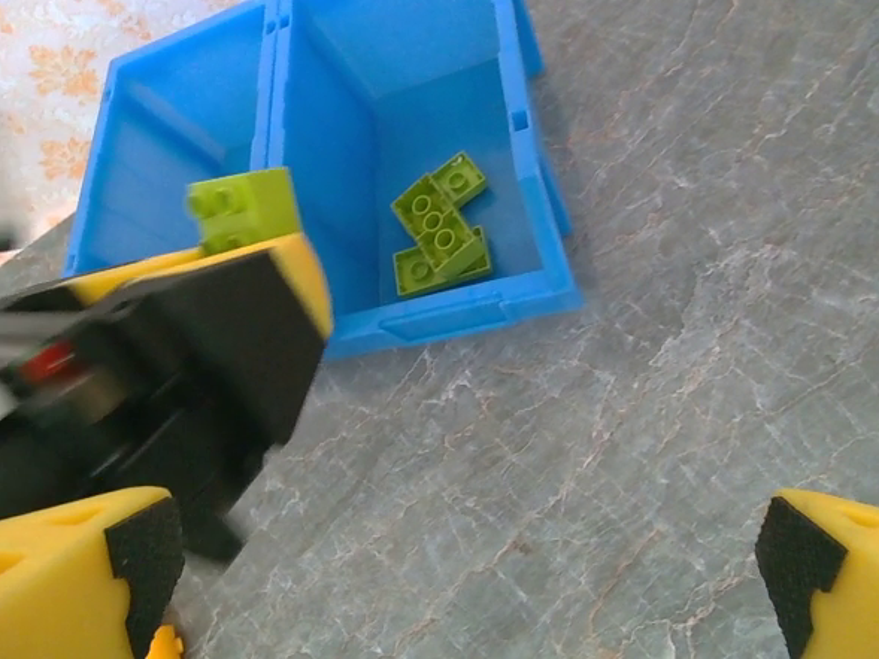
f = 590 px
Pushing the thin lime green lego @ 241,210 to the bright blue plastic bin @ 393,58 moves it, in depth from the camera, farther
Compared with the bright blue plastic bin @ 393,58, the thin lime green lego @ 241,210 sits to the left in the photo.
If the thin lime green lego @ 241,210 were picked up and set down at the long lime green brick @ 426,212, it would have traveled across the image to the right.
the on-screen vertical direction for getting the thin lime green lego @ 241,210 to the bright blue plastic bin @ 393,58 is up
